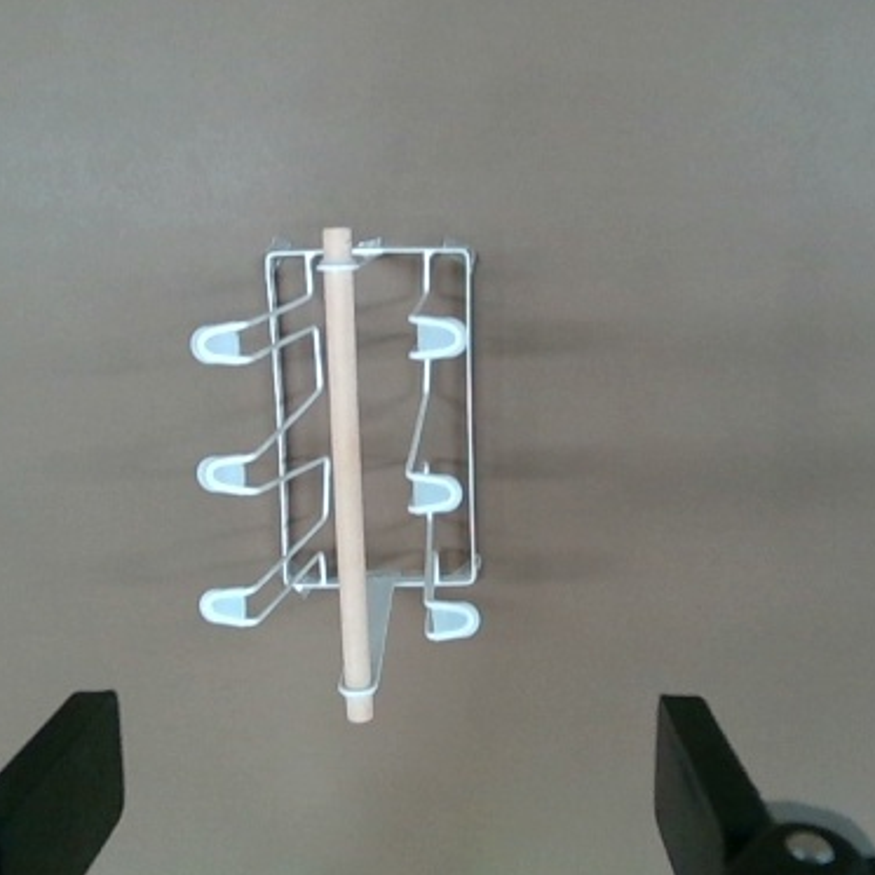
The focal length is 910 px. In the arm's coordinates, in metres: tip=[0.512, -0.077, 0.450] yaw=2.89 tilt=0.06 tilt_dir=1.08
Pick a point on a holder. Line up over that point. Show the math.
Holder: at (350, 470)
Going straight down, the gripper lands at: (440, 400)
Error right in the picture ≈ -0.039 m
Error up in the picture ≈ -0.008 m
Picture right, in the arm's axes = (cos(yaw), sin(yaw)) = (cos(2.89), sin(2.89)) = (-0.969, 0.249)
Picture up, in the arm's axes = (-sin(yaw), cos(yaw)) = (-0.249, -0.969)
Move = error right × picture right + error up × picture up = -0.039 × (-0.969, 0.249) + (-0.008) × (-0.249, -0.969) = (0.040, -0.002) m
Target = tip + move = (0.512, -0.077) + (0.040, -0.002) = (0.552, -0.079) m
Distance to move = √(0.040² + (-0.002)²) = 0.040 m
Lined up before moving (within 0.02 m)? 0.040 ≥ 0.02, so no
